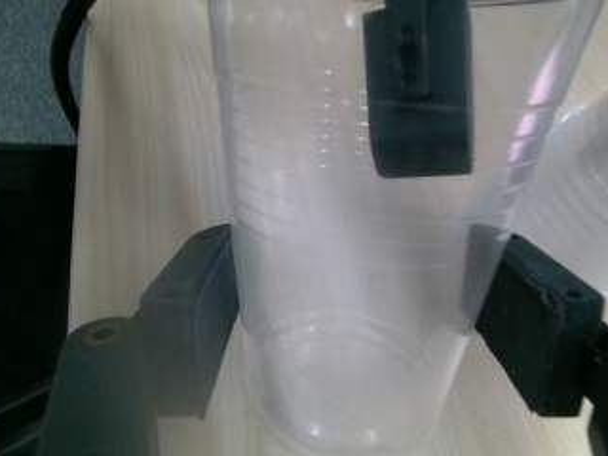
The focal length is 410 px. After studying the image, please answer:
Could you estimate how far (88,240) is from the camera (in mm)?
182

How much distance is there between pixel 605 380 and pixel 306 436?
0.12 m

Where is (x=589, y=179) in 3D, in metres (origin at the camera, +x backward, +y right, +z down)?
(-0.135, 0.096, -0.016)

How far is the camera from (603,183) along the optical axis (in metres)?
0.13

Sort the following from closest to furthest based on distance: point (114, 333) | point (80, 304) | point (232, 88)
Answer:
1. point (114, 333)
2. point (80, 304)
3. point (232, 88)

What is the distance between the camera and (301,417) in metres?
0.16

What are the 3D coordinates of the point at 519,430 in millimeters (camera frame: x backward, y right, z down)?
(-184, 99, 93)

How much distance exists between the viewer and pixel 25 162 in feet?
1.03

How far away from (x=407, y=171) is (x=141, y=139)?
17.7cm

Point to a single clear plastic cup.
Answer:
(346, 285)

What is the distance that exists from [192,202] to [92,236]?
4.7cm

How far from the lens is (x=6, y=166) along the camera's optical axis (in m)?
0.31

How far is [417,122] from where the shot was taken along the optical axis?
2.84 inches

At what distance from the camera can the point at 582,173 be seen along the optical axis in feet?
0.45

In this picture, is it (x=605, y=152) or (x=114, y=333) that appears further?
(x=605, y=152)

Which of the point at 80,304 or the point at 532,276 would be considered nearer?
the point at 532,276

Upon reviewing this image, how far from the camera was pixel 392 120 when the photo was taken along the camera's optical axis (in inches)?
2.89
